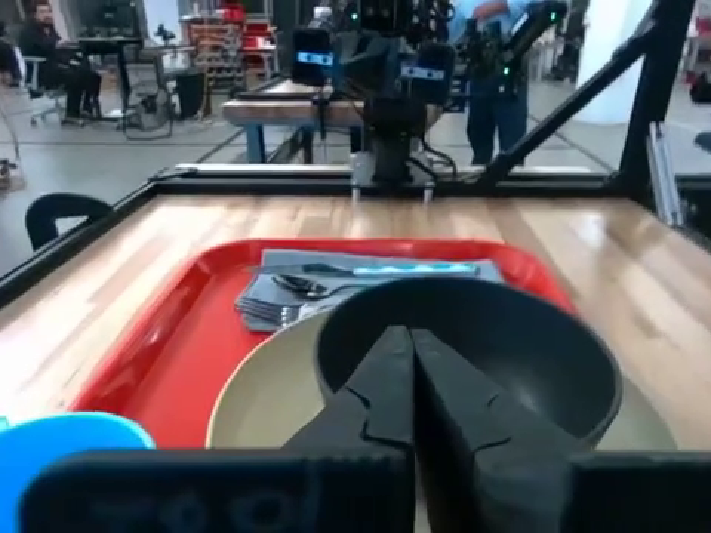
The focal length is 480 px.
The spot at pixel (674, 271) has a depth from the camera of 0.492 m.
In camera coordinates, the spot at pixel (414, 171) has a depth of 0.739 m.
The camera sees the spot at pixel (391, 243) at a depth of 0.517 m.
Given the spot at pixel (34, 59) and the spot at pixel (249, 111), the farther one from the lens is the spot at pixel (34, 59).
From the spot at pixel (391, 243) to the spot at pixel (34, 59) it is 5.901 m.
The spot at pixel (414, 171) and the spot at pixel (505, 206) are 0.150 m apart.
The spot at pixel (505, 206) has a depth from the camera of 0.685 m.
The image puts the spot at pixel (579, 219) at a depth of 0.631 m.
